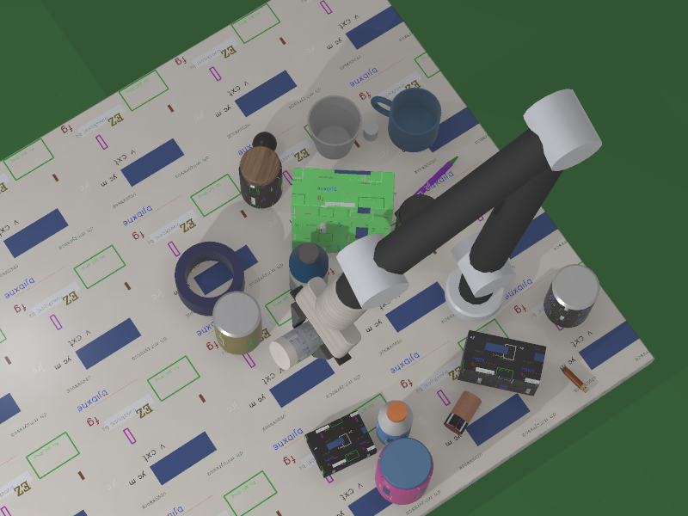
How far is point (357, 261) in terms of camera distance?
2.43m

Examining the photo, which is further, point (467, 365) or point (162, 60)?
point (162, 60)

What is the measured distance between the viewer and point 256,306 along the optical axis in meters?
2.78

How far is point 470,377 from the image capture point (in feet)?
9.30

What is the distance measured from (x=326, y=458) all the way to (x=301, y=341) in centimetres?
23.6

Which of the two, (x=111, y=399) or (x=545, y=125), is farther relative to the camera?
(x=111, y=399)

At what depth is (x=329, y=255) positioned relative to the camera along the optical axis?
2923 millimetres

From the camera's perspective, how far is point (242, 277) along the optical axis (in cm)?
285.8

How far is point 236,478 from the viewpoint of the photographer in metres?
2.81

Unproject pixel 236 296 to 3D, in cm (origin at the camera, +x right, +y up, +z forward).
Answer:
(-16.5, -5.9, 278.4)

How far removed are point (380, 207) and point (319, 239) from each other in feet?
0.59

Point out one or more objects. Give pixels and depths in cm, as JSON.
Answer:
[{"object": "bottle", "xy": [307, 264], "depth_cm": 276.8}, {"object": "can", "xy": [571, 296], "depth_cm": 279.5}]

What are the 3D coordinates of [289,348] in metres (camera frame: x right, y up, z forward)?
(-0.079, -0.132, 2.642)

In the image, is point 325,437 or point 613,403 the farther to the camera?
point 613,403

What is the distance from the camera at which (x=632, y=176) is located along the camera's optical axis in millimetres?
3895

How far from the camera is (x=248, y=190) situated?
9.426 ft

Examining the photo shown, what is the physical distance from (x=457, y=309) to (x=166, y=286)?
46.4cm

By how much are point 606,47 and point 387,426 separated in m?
1.53
